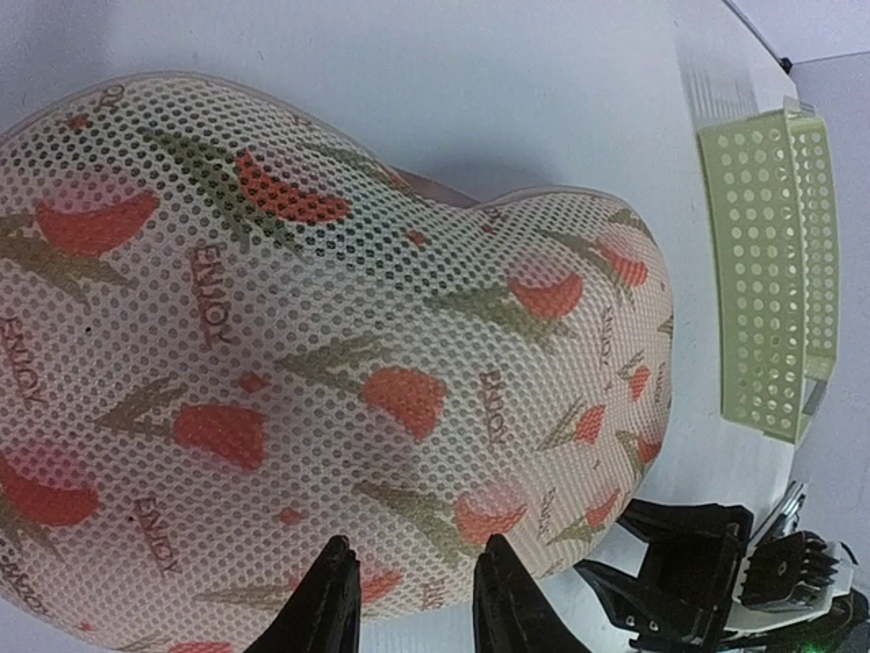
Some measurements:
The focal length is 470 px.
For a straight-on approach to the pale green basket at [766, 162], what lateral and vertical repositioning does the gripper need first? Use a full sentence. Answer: Aiming the tool tip at the pale green basket without moving forward requires 10.1 inches right and 3.1 inches up.
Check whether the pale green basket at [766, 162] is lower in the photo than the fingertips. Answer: No.
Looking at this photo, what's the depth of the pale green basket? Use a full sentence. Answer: From where the picture was taken, the pale green basket is about 10.6 inches away.
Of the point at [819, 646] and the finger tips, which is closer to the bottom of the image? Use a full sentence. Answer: The point at [819, 646] is closer to the bottom edge than the finger tips.
